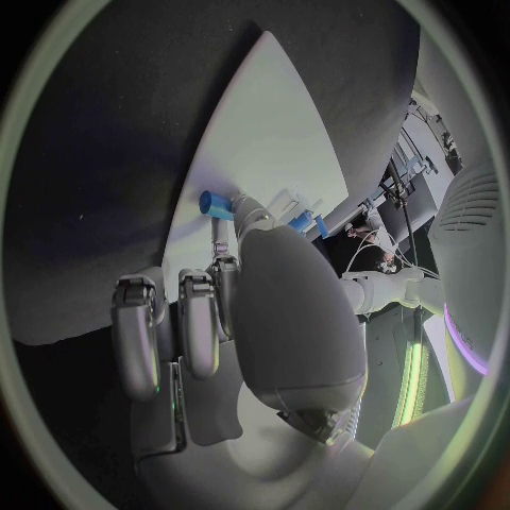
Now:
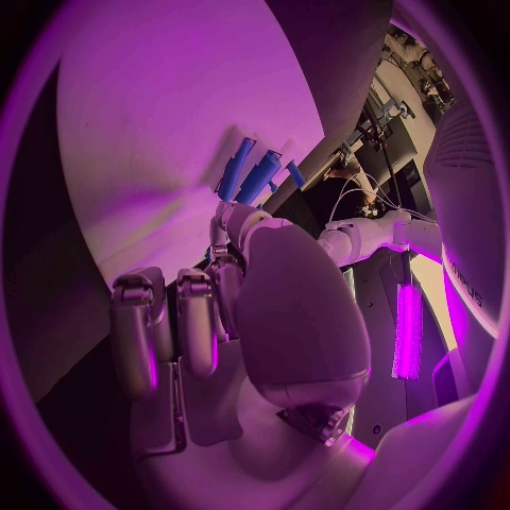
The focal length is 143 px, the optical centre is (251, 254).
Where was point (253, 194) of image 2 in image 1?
hidden
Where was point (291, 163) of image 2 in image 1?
[318, 216]
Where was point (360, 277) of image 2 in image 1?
[373, 334]
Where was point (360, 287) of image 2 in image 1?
[372, 343]
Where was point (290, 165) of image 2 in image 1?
[317, 218]
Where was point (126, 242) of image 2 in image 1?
[190, 249]
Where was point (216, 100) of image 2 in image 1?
[280, 173]
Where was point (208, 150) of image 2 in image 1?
[265, 202]
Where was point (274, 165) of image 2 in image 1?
[307, 219]
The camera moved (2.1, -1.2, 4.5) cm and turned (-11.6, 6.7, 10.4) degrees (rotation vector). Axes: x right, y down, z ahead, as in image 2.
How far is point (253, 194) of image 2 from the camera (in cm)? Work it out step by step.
In image 1: hidden, so can't triangulate
Depth ≈ 15.6 cm
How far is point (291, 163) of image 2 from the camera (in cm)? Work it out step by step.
In image 1: (318, 216)
Lens distortion: too large to triangulate
Depth ≈ 22.7 cm
